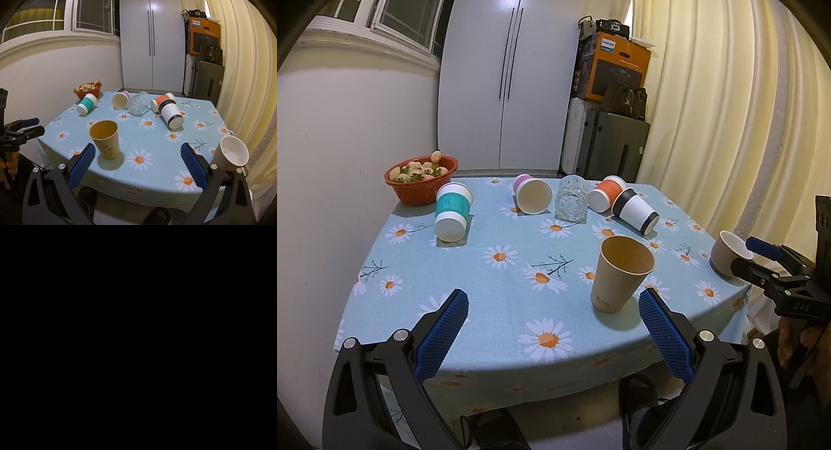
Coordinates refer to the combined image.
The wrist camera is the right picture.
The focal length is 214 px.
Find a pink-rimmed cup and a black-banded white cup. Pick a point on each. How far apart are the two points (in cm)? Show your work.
Pink-rimmed cup: at (533, 196), depth: about 43.0 cm
Black-banded white cup: at (636, 213), depth: about 43.0 cm
Gap across the image: about 22.0 cm
Depth gap = 43.0 - 43.0 = 0.0 cm
Straight-line distance = sqrt(gap across the image^2 + depth gap^2) = sqrt(22.0^2 + 0.0^2) = 22.0 cm
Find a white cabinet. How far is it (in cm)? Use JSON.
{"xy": [506, 86], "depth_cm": 128.8}
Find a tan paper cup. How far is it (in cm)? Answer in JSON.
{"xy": [619, 273], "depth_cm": 21.7}
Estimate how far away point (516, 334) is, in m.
0.227
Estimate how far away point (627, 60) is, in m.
1.074
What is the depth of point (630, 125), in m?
1.169
